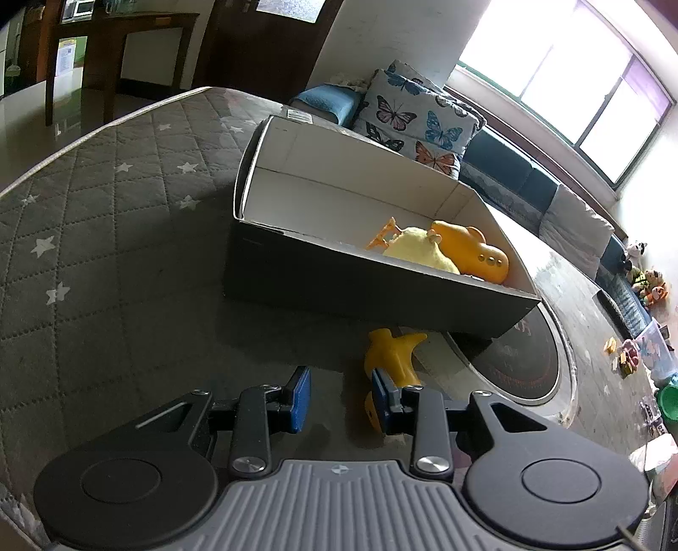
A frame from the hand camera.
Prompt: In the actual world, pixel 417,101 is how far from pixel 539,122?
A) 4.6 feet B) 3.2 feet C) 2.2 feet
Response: A) 4.6 feet

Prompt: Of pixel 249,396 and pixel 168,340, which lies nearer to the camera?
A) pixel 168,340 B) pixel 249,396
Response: B) pixel 249,396

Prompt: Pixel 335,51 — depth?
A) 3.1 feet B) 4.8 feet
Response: B) 4.8 feet

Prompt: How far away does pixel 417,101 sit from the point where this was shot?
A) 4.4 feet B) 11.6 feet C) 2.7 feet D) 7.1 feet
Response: A) 4.4 feet

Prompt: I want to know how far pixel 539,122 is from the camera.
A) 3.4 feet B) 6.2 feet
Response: B) 6.2 feet

